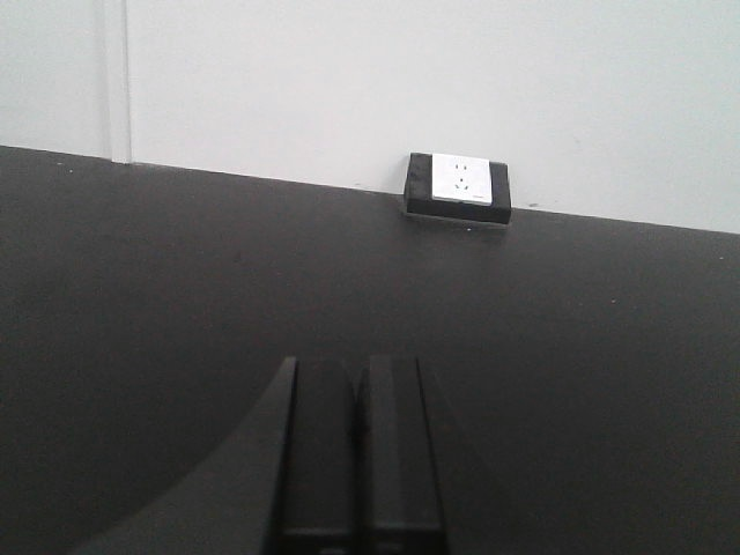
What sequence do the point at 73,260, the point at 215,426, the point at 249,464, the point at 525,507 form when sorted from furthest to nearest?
1. the point at 73,260
2. the point at 215,426
3. the point at 525,507
4. the point at 249,464

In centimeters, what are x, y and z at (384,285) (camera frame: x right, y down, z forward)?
(3.0, 3.3, 57.9)

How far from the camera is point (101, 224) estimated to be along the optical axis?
633 mm

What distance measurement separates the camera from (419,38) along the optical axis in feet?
2.57

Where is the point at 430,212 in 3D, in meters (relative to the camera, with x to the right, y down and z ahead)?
(0.106, -0.056, 0.794)

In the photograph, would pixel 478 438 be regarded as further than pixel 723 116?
No

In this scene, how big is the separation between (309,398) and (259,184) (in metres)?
0.76

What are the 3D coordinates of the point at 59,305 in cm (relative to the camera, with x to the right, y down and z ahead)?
(-24.0, 4.3, 47.0)

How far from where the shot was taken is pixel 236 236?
645 mm

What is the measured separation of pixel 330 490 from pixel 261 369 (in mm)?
349

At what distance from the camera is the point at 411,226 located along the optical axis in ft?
2.46

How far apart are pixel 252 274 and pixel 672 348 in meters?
0.40

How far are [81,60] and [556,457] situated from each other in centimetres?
78.0

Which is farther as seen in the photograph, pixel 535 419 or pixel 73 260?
pixel 73 260

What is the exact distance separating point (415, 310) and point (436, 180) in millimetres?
318

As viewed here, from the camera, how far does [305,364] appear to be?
112 millimetres

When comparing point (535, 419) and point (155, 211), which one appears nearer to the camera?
point (535, 419)

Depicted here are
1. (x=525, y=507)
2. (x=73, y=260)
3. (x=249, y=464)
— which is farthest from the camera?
(x=73, y=260)

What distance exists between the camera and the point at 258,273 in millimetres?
567

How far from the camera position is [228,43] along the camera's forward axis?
792 mm

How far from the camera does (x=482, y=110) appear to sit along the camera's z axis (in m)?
0.82

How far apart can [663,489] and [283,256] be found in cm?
39.7

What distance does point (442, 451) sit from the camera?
0.09 metres
